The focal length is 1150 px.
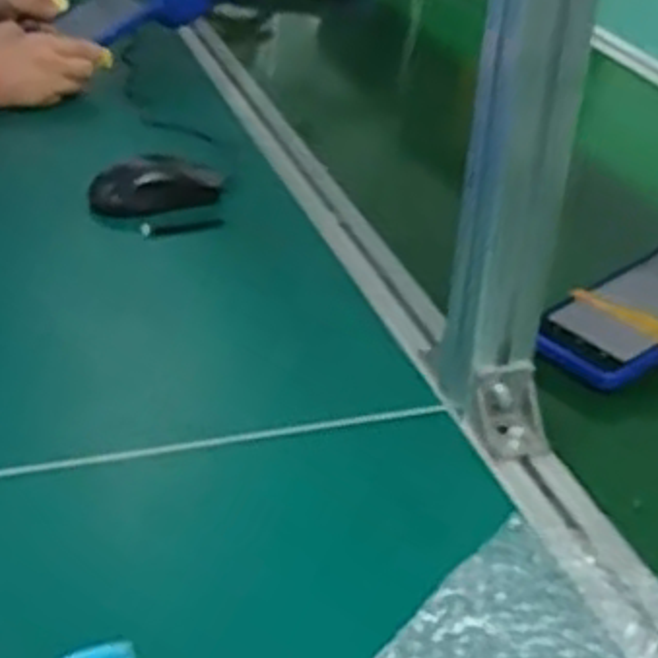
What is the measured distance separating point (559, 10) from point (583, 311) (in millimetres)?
250

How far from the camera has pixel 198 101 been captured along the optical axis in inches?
45.01

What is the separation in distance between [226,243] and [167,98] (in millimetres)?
307

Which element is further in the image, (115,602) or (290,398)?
(290,398)

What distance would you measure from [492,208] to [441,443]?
14.8cm

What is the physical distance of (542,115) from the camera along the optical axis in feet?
1.980

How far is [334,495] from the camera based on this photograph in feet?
2.267

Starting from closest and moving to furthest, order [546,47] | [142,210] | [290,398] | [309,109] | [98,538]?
[546,47]
[98,538]
[290,398]
[142,210]
[309,109]

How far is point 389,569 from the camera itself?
0.689m

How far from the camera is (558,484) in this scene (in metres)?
0.650

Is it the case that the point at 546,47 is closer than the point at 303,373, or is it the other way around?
the point at 546,47

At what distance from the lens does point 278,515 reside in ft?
2.255

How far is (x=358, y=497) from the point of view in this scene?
2.268ft

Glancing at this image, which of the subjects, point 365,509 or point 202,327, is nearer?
point 365,509

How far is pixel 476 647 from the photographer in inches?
21.03

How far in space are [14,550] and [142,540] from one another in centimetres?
7.6

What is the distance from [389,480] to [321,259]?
0.241m

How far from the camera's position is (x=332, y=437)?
2.265 feet

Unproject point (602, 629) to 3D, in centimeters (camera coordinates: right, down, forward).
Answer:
(12.7, 14.1, 54.1)

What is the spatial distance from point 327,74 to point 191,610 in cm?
176.0

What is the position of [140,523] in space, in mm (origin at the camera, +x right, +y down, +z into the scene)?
(-111, 115, 666)

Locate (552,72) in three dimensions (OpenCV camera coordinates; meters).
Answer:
(0.110, -0.127, 0.593)

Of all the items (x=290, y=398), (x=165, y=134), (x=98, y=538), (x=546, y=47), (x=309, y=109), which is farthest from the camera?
(x=309, y=109)
